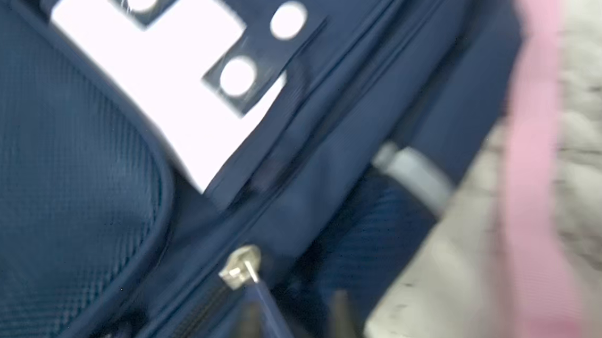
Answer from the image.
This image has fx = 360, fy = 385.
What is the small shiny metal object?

A zipper slider

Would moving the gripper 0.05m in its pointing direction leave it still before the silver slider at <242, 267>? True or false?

false

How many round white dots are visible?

Three

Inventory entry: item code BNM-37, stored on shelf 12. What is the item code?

BNM-37

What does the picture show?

A blurry close-up of a navy blue bag with a zipper and a white patch, beside a pink strip on a pale, crumpled surface.

